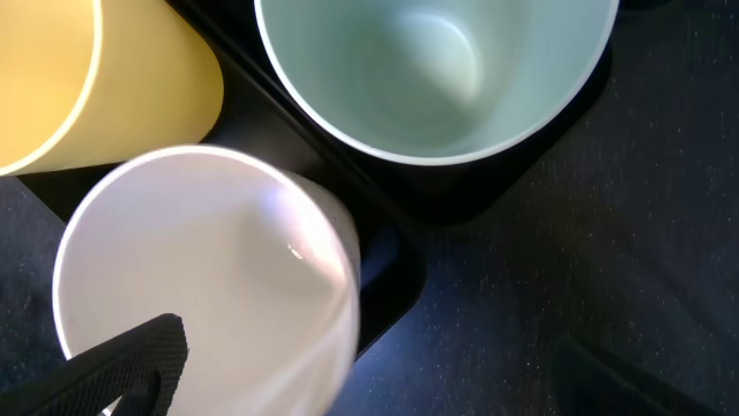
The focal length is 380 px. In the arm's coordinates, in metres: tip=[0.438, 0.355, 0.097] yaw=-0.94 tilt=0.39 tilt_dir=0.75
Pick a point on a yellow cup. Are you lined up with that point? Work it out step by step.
Yellow cup: pixel (69, 69)
Spot straight below the gripper: (378, 272)
Gap right in the picture ≈ -0.113 m
Gap up in the picture ≈ 0.079 m
Picture right, in the arm's axes = (cos(yaw), sin(yaw)) = (cos(-0.94), sin(-0.94)) = (0.590, -0.808)
Picture up, in the arm's axes = (-sin(yaw), cos(yaw)) = (0.808, 0.590)
Move = gap right * picture right + gap up * picture up = -0.113 * (0.590, -0.808) + 0.079 * (0.808, 0.590) = (-0.003, 0.138) m
New position = tip + move = (0.438, 0.355) + (-0.003, 0.138) = (0.435, 0.493) m
Length of the move = sqrt((-0.003)^2 + 0.138^2) = 0.138 m
Lined up (within 0.02 m)? 0.138 >= 0.02, so no
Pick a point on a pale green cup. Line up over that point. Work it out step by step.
Pale green cup: pixel (427, 69)
Spot straight below the gripper: (378, 272)
Gap right in the picture ≈ 0.018 m
Gap up in the picture ≈ 0.086 m
Picture right, in the arm's axes = (cos(yaw), sin(yaw)) = (cos(-0.94), sin(-0.94)) = (0.590, -0.808)
Picture up, in the arm's axes = (-sin(yaw), cos(yaw)) = (0.808, 0.590)
Move = gap right * picture right + gap up * picture up = 0.018 * (0.590, -0.808) + 0.086 * (0.808, 0.590) = (0.080, 0.036) m
New position = tip + move = (0.438, 0.355) + (0.080, 0.036) = (0.518, 0.391) m
Length of the move = sqrt(0.080^2 + 0.036^2) = 0.088 m
Lined up already (within 0.02 m)? 0.088 >= 0.02, so no
